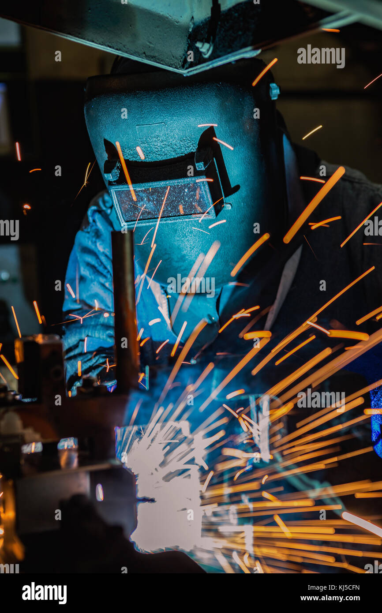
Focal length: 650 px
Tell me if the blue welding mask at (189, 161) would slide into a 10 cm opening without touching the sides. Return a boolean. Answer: False
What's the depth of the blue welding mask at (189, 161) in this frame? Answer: About 68.2 cm.
